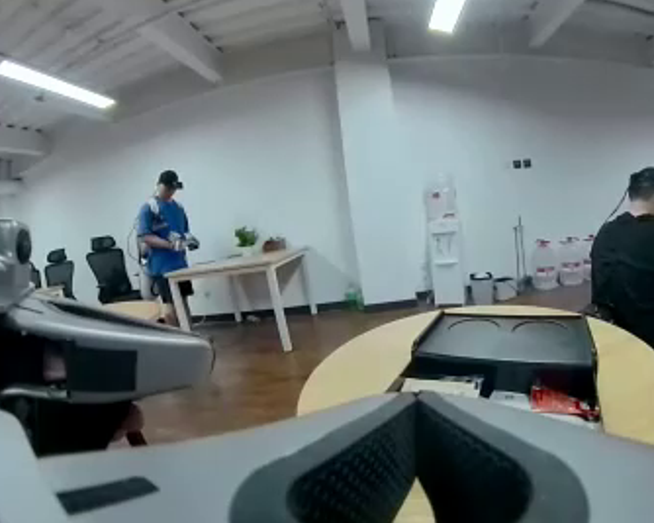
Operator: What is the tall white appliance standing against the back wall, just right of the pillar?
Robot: A water dispenser
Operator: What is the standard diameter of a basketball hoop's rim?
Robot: 18 inches (about 46 cm)
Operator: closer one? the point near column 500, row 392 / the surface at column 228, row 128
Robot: The point near column 500, row 392.
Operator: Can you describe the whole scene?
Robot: This is a bright indoor room with white walls and strip lights on the ceiling. A person in a blue shirt and dark cap stands beside a light wooden table on the left, and a person in black is partly visible at the right edge. In the foreground, a black container with items in it sits on a round pale table, with grey gripper parts close to the camera.
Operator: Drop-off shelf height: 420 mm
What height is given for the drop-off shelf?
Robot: 420 mm
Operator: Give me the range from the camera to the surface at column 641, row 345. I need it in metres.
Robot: 0.29m.
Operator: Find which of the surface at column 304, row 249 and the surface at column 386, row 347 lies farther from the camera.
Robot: The surface at column 304, row 249.
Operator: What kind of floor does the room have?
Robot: Dark brown, wood-look flooring
